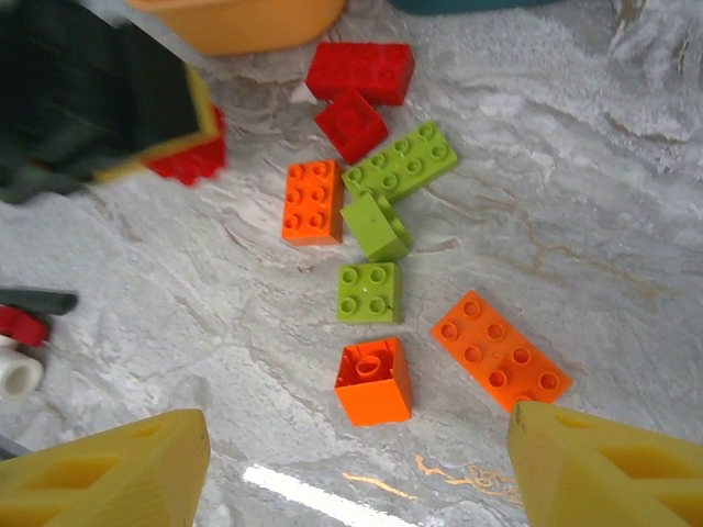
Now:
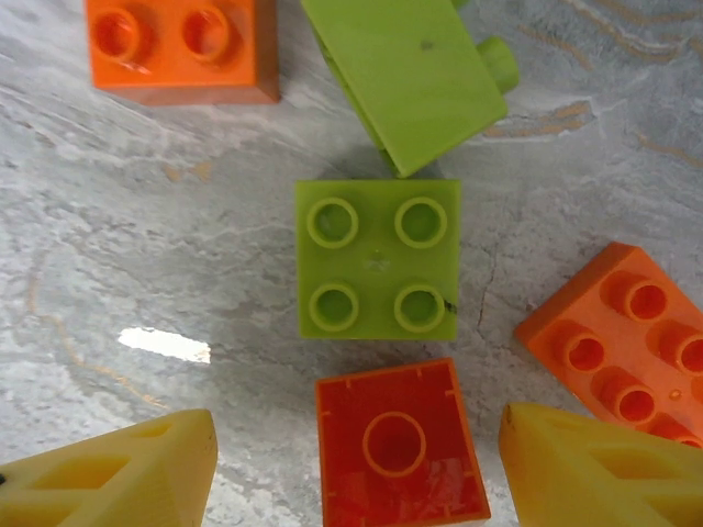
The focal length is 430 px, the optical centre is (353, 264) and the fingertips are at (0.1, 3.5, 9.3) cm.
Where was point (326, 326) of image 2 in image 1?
[344, 312]
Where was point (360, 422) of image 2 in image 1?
[357, 360]
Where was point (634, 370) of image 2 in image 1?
[469, 339]
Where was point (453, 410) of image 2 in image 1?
[393, 353]
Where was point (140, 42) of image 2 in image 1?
[296, 224]
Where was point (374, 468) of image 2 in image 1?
[358, 373]
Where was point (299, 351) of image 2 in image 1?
[341, 342]
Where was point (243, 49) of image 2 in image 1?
[326, 224]
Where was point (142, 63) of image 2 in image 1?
[296, 229]
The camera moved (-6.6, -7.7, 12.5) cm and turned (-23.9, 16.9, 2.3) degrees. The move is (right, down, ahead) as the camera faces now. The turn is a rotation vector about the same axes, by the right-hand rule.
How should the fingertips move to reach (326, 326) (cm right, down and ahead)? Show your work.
Match in image 1: (344, 312)
Lens distortion: small
With the camera's turn undone = (344, 312) rotated by (23.9, -16.9, -2.3) degrees = (205, 128)
Disparity in y = 128 - 326 = -198 px
Pixels from centre = 128 - 264 = -136 px
Depth = (focal length * move down - pixels from centre * move ahead) / disparity = (430 * (-7.7) - (-136) * 12.5) / (-198) = (-3311 - (-1700)) / (-198) = -1611 / (-198) = 8.1 cm
Right of the camera = (x - centre x) * depth / focal length = (326 - 353) * 8.1 / 430 = -0.5 cm
Down from the camera = (y - centre y) * depth / focal length = (326 - 264) * 8.1 / 430 = 1.2 cm
From the fingertips = (right, down, depth) - fingertips = (-0.5, 1.2, 8.1) - (0.1, 3.5, 9.3) = (-0.6, -2.3, -1.2) cm
Would the fingertips close on that exact spot? no
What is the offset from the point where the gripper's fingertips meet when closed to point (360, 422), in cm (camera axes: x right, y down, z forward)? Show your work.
Match in image 1: (357, 360)
Lens distortion: small
With the camera's turn undone = (357, 360) rotated by (23.9, -16.9, -2.3) degrees = (225, 179)
Disparity in y = 179 - 422 = -243 px
Pixels from centre = 179 - 264 = -85 px
Depth = (focal length * move down - pixels from centre * move ahead) / disparity = (430 * (-7.7) - (-85) * 12.5) / (-243) = (-3311 - (-1062.5)) / (-243) = -2248.5 / (-243) = 9.3 cm
Right of the camera = (x - centre x) * depth / focal length = (360 - 353) * 9.3 / 430 = 0.2 cm
Down from the camera = (y - centre y) * depth / focal length = (422 - 264) * 9.3 / 430 = 3.4 cm
From the fingertips = (right, down, depth) - fingertips = (0.2, 3.4, 9.3) - (0.1, 3.5, 9.3) = (0.1, -0.1, 0.0) cm
Would the fingertips close on that exact spot? yes
